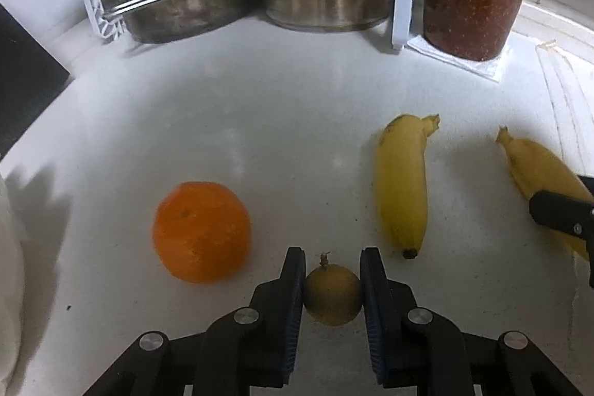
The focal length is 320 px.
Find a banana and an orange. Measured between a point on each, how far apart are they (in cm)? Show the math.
Banana: pixel (400, 185), depth ~ 14.3 cm
Orange: pixel (202, 223), depth ~ 11.8 cm
Difference across the image ~ 8.4 cm
Depth difference = 14.3 - 11.8 = 2.5 cm
Distance = sqrt(difference across the image**2 + depth difference**2) = sqrt(8.4**2 + 2.5**2) = 8.8 cm
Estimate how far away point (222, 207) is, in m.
0.126
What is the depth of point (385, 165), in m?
0.151
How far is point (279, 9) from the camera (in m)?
0.294
